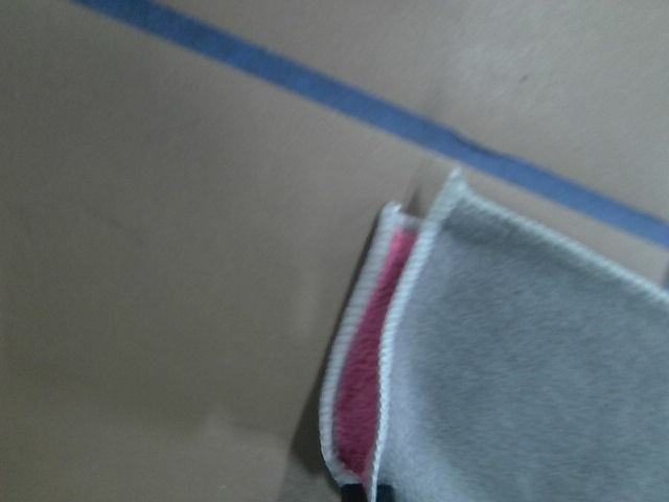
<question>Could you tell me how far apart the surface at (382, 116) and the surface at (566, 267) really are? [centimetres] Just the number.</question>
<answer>9.0</answer>
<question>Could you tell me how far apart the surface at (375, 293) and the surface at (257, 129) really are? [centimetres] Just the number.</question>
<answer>7.0</answer>
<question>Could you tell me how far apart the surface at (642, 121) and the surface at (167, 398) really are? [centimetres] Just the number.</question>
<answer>20.9</answer>
